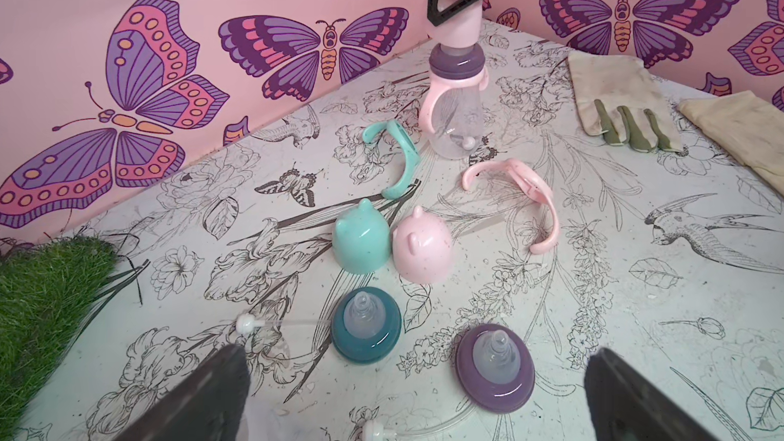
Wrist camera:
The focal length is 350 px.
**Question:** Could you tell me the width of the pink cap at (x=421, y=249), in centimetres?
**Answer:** roughly 6.3 centimetres

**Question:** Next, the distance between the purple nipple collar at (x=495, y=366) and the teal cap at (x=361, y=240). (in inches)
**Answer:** roughly 6.6 inches

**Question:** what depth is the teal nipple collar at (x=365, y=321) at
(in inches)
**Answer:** roughly 12.4 inches

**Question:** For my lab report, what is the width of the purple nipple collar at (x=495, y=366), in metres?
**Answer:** roughly 0.062 metres

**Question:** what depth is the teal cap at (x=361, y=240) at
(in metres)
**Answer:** roughly 0.361 metres

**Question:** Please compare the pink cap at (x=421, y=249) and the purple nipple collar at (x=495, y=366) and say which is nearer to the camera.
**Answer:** the purple nipple collar

